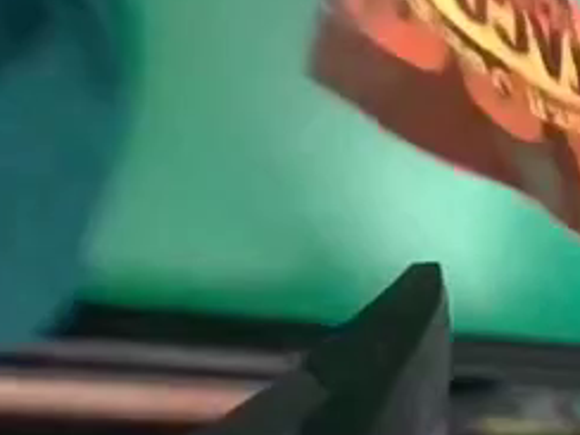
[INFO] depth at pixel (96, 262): 257 mm
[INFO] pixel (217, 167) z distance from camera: 238 mm
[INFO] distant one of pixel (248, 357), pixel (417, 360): pixel (248, 357)
